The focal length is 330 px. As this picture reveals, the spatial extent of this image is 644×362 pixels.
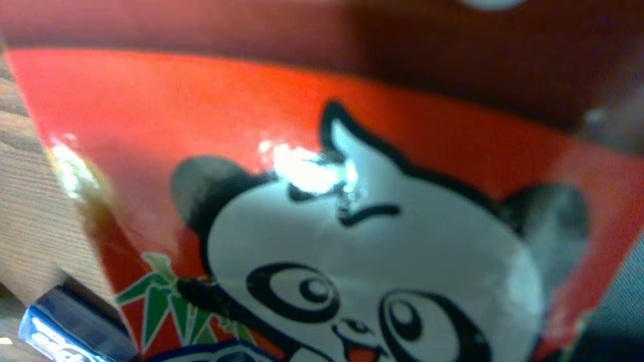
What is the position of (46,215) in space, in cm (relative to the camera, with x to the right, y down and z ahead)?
(-15.6, 2.1, 18.5)

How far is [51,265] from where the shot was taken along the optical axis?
20.3cm

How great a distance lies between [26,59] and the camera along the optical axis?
144 mm

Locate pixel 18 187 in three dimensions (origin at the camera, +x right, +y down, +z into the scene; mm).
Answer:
(-168, 4, 181)

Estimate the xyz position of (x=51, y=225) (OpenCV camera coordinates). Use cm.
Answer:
(-15.5, 2.7, 18.8)

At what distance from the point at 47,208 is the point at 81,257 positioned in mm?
34

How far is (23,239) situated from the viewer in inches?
7.84

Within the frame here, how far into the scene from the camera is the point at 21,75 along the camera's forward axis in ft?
0.487

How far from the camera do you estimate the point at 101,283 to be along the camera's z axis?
0.198 m

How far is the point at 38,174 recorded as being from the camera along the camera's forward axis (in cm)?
17.3

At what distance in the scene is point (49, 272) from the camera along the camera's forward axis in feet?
0.675

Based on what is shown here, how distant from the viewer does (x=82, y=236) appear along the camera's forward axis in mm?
185

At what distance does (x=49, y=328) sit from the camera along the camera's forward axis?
0.620 feet
